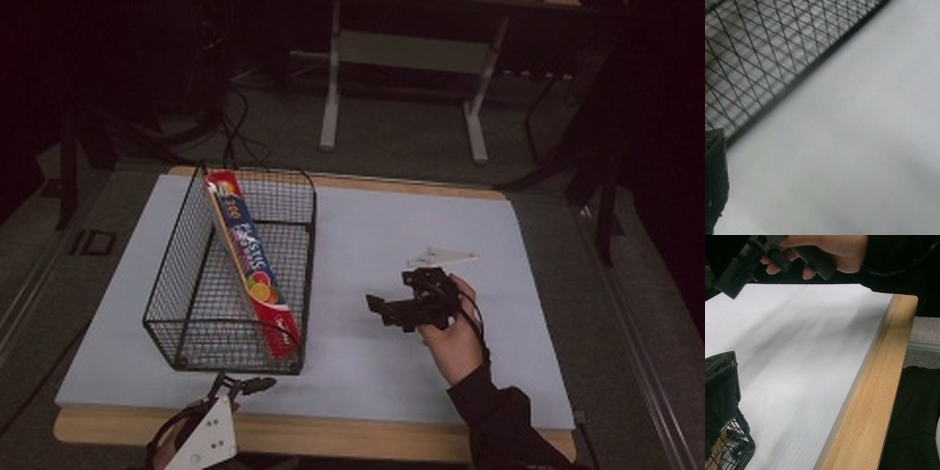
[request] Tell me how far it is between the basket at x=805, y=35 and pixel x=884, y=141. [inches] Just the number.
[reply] 5.1
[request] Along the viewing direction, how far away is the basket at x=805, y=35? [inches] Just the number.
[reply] 12.0
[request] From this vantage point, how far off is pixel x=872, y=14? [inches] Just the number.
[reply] 12.1
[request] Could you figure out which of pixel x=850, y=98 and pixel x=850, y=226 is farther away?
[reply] pixel x=850, y=98
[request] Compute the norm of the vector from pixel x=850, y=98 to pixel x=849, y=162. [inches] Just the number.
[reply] 2.2
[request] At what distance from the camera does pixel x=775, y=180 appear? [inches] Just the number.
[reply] 8.9
